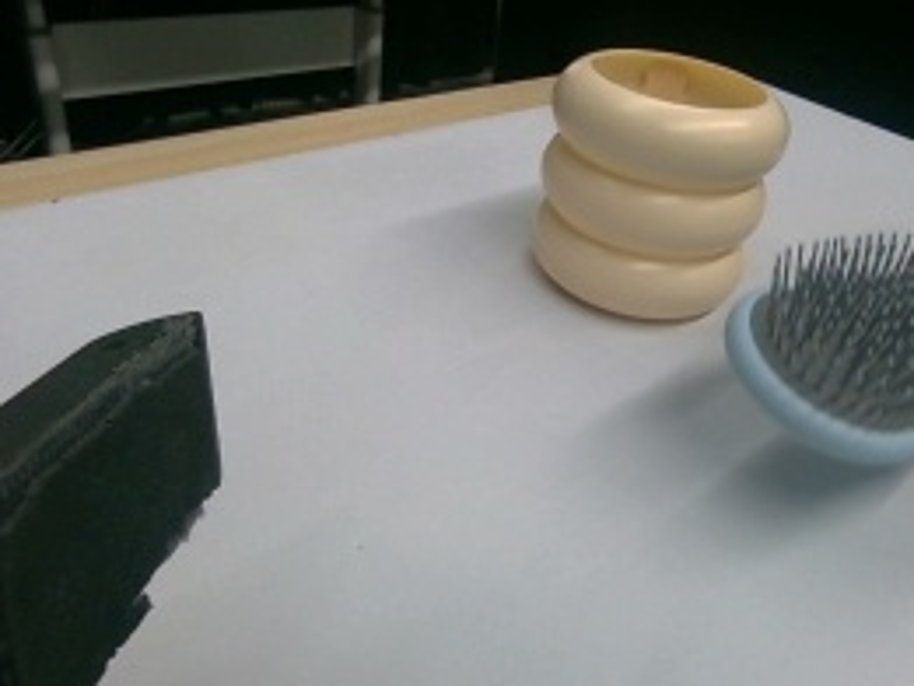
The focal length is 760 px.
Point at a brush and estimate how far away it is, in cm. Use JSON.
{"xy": [849, 337], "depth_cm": 23.1}
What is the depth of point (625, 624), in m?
0.214
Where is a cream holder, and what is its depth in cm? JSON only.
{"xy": [663, 148], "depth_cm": 29.5}
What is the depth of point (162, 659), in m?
0.187
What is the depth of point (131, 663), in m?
0.185
